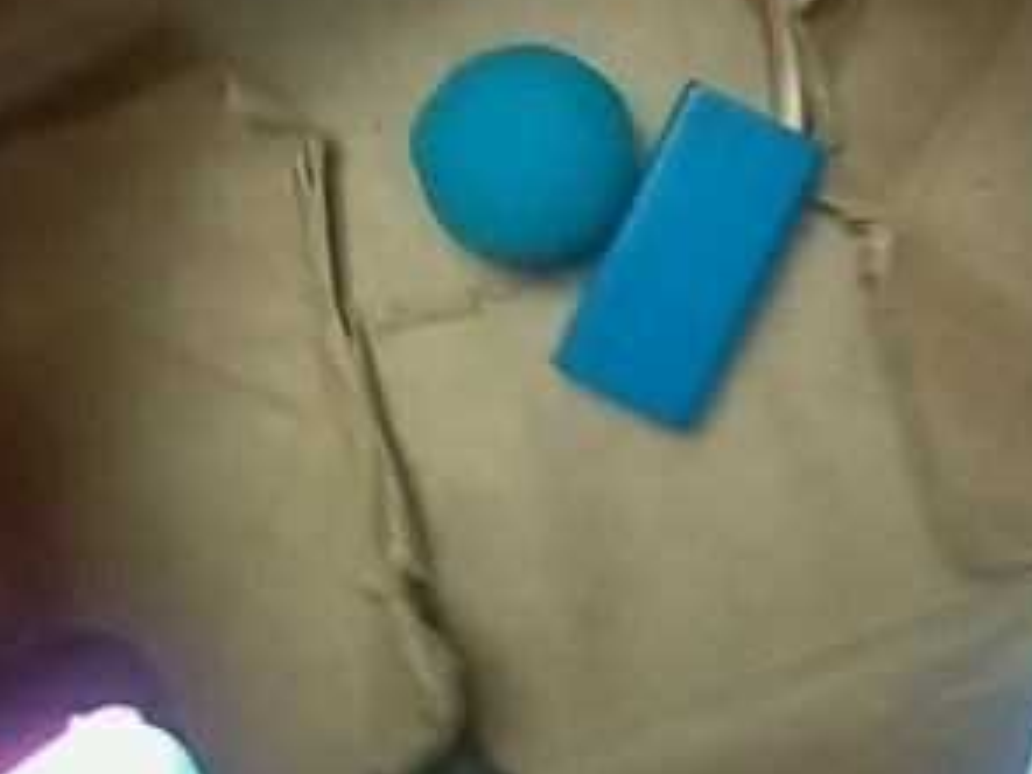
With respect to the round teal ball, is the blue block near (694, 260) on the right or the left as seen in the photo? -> right
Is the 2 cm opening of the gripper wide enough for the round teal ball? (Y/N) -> N
